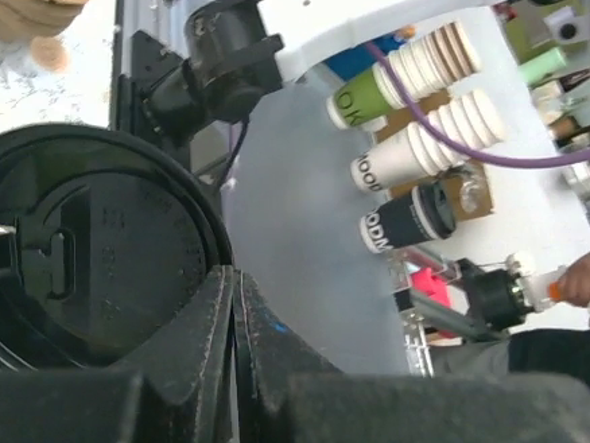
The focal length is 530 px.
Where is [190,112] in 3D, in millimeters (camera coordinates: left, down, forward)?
(95, -99, 473)

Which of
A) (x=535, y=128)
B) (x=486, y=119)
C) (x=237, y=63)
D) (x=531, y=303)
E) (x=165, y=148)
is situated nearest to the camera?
(x=237, y=63)

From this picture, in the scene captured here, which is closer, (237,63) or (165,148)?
(237,63)

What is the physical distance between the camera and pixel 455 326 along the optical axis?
0.921 m

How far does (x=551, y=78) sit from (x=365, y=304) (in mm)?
2225

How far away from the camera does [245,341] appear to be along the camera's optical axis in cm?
9.1

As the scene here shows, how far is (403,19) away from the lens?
0.433 m

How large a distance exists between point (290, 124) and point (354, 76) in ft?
0.747

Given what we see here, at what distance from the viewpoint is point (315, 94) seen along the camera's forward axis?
872mm

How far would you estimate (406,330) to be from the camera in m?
0.806

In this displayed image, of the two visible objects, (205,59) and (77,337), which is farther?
(205,59)

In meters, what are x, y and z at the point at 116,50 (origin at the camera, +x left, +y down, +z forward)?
(0.174, -0.168, 0.499)

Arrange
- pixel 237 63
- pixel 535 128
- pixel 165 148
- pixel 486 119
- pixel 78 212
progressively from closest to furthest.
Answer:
pixel 78 212 → pixel 237 63 → pixel 165 148 → pixel 486 119 → pixel 535 128

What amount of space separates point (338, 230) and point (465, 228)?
1.660 m

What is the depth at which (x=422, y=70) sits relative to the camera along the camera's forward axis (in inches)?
31.47

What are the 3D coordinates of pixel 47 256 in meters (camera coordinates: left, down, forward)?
(0.074, 0.011, 0.152)

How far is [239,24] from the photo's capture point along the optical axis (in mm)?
419

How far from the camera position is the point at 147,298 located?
0.156 metres

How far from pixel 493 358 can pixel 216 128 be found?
66.8cm

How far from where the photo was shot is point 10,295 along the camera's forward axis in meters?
0.155

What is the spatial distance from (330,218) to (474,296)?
0.422 m

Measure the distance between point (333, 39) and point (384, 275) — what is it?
0.459m

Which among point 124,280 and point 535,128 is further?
point 535,128
